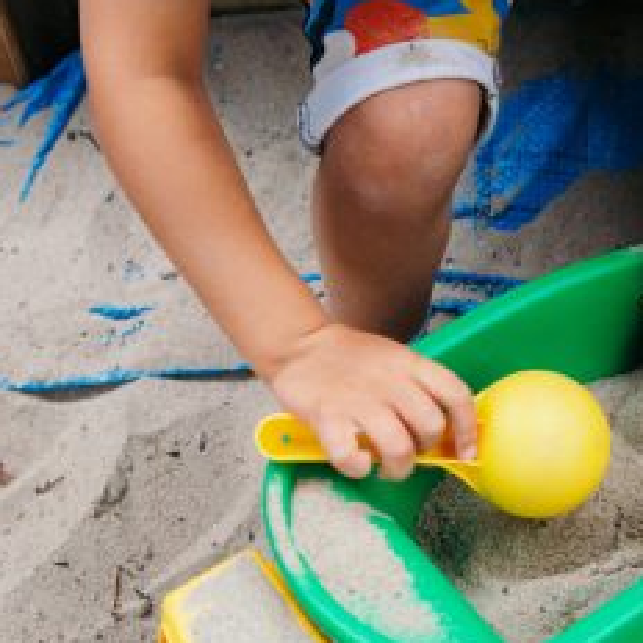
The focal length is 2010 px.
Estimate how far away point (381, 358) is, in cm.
88.1
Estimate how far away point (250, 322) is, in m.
0.91
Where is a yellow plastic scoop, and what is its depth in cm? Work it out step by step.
Position in the image: (511, 444)
Edges: (256, 442), (608, 444)
Span in pixels = sqrt((608 - 256)^2 + (444 - 442)^2) = 352 px
Actual span ≈ 16.0 cm
Depth = focal length * actual span / span in pixels = 2010 * 16.0 / 352 = 91.4 cm
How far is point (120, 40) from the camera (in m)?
0.92
